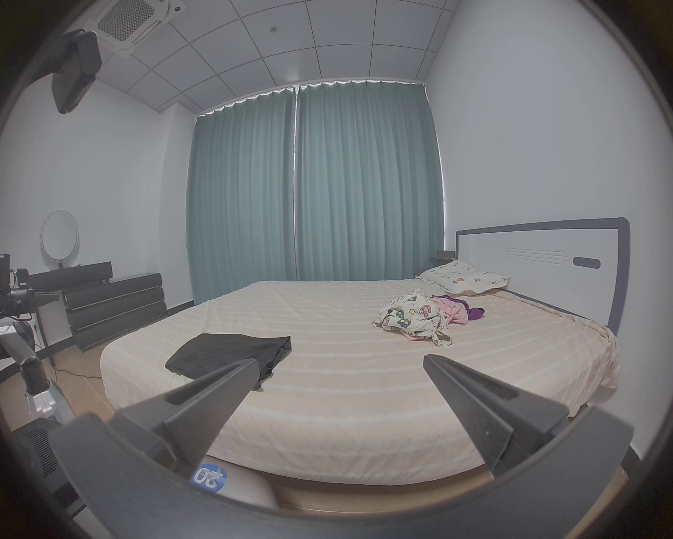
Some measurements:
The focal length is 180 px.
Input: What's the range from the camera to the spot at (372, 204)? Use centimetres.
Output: 188.6 centimetres
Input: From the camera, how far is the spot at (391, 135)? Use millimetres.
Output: 1744 millimetres
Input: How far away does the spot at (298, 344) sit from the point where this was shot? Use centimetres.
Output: 58.0 centimetres
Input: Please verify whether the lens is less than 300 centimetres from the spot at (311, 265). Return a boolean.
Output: true
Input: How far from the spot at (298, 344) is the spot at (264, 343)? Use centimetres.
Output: 11.4 centimetres
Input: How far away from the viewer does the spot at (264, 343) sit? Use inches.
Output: 21.0 inches
